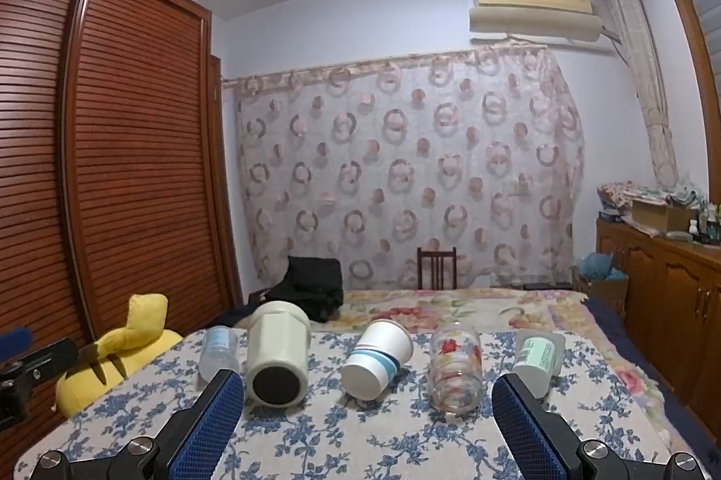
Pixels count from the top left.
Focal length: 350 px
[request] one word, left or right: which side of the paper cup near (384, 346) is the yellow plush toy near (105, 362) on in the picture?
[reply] left
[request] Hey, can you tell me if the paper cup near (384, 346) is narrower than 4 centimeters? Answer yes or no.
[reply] no
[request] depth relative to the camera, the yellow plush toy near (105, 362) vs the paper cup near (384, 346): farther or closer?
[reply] farther
